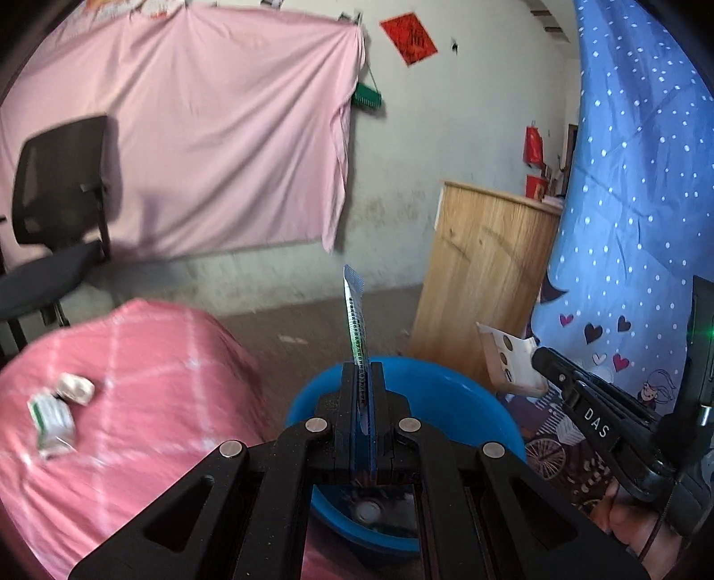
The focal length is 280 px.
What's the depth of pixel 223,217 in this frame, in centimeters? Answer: roughly 97.3 cm
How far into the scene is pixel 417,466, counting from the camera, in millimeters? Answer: roughly 65 mm
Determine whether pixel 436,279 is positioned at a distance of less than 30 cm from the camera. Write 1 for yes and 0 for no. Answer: 0
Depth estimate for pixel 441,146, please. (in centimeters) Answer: roughly 142.3 cm
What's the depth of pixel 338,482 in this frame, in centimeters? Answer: roughly 6.6 cm
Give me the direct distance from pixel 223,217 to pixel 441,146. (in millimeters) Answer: roughly 1291 mm
